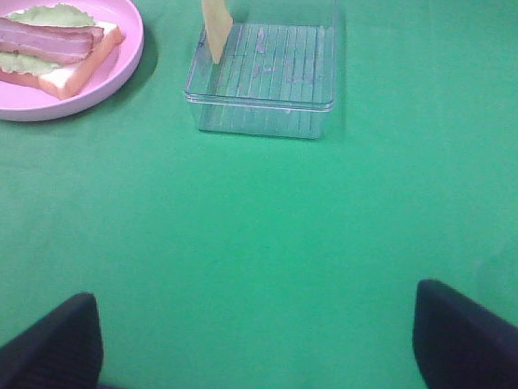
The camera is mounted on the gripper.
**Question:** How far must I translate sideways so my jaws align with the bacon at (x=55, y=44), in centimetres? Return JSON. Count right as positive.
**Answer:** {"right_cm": -19.0}

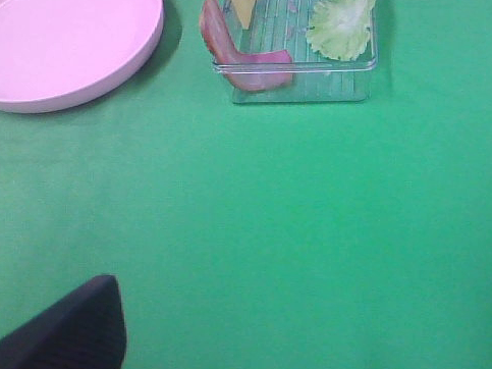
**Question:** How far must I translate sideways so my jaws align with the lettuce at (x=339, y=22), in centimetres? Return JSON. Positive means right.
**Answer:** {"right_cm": 4.0}

